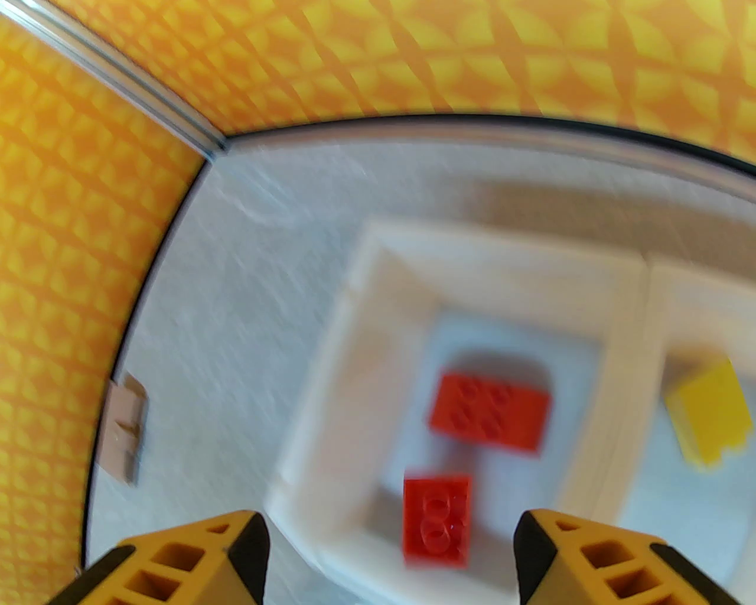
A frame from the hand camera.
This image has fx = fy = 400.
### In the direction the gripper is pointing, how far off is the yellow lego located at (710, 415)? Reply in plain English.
The yellow lego located at (710, 415) lies ahead of the gripper tips, along the gripper axis, by 3.0 cm.

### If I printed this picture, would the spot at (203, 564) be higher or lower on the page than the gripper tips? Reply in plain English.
In the picture, the spot at (203, 564) appears lower than the gripper tips.

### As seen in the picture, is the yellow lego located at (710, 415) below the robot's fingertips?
No.

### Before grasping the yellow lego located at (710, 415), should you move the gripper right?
Yes.

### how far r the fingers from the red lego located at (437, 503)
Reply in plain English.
Measured from the fingertips, the red lego located at (437, 503) is 9.7 cm away.

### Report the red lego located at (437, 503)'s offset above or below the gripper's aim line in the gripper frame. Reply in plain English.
The gripper's vertical error to the red lego located at (437, 503), expressed in its own frame, is 7.2 cm down.

